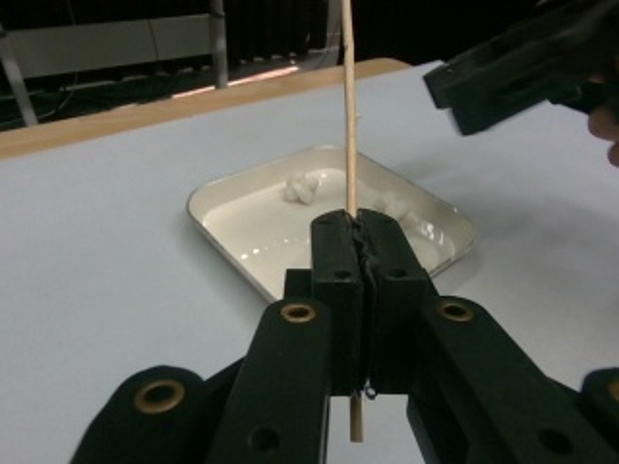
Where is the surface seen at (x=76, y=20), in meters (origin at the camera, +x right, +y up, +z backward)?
(-0.902, 0.820, -1.618)

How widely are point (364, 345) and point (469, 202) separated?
282mm

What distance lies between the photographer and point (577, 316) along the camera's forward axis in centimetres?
24.4

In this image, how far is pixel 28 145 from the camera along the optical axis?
388 millimetres

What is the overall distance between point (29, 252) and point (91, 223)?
0.04 metres

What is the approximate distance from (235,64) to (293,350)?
2.48m

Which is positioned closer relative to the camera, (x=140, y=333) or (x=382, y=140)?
(x=140, y=333)

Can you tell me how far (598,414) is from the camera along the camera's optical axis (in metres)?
0.05

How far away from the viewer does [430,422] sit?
0.227 ft

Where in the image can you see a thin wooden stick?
(349, 116)

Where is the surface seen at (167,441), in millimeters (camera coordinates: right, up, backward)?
(-17, -24, -49)

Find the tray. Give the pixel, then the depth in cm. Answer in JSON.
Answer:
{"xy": [238, 207], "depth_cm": 30.0}

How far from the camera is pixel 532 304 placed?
249mm

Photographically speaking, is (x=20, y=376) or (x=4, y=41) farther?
(x=4, y=41)

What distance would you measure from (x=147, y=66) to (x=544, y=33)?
7.136ft

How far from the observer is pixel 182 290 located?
0.24 metres

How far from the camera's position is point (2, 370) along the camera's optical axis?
19.4 centimetres

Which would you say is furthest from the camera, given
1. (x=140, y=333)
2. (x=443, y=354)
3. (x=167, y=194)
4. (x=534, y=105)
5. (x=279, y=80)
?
(x=279, y=80)

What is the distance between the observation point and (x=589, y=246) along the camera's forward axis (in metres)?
0.30
